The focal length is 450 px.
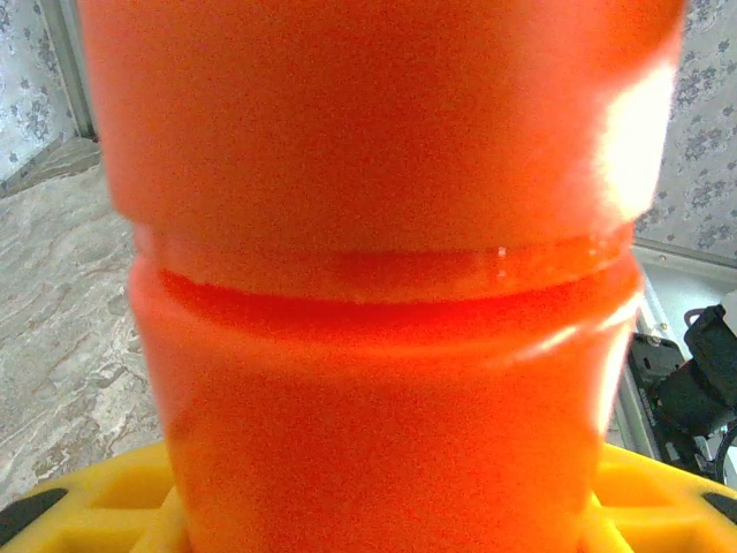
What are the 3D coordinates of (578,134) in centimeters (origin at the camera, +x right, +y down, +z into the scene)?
(1.9, -1.4, 4.3)

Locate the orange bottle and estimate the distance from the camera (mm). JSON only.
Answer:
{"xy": [380, 346], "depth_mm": 44}

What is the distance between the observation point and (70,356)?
39.2cm

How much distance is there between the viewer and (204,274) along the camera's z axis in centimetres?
4.8

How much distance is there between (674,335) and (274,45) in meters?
0.670

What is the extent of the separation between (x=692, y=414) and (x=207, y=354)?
53.3 cm

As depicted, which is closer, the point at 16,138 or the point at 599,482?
the point at 599,482

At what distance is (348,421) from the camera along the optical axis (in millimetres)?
45

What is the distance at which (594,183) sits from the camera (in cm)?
4.5

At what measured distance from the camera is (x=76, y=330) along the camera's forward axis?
41.1cm

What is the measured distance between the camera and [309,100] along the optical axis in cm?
3.8

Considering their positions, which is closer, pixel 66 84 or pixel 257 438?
pixel 257 438

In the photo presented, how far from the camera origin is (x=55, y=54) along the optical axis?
0.561 metres

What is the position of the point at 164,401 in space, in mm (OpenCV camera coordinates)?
(-25, 15, 53)

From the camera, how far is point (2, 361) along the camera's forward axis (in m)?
0.378

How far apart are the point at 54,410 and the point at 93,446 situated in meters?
0.048

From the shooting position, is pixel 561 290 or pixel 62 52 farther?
pixel 62 52

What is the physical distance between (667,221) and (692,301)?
0.427 ft
